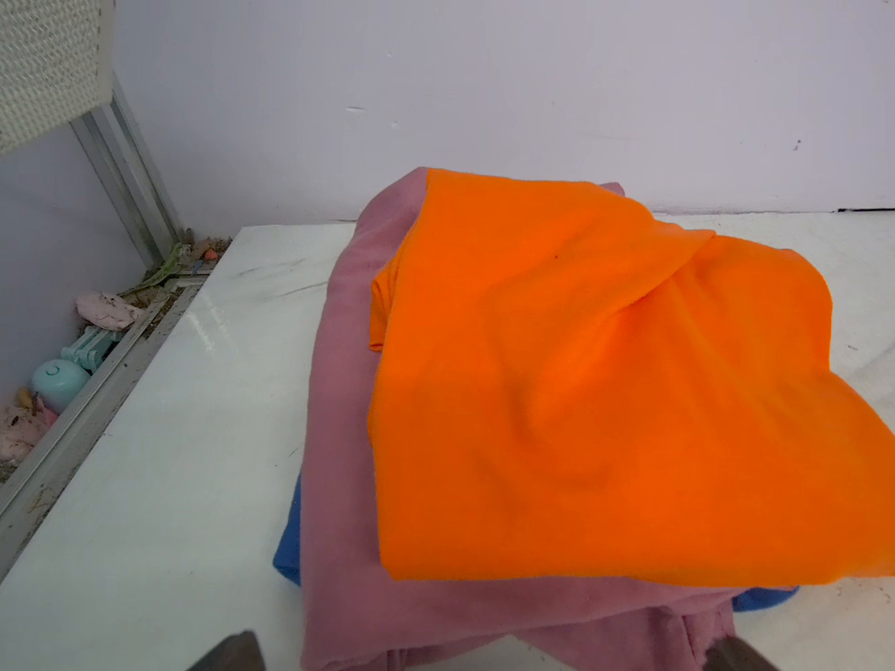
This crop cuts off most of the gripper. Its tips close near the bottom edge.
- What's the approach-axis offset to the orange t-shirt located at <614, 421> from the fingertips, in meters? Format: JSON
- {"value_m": 0.059}
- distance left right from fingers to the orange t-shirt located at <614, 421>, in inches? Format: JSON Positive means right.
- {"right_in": 1.5}
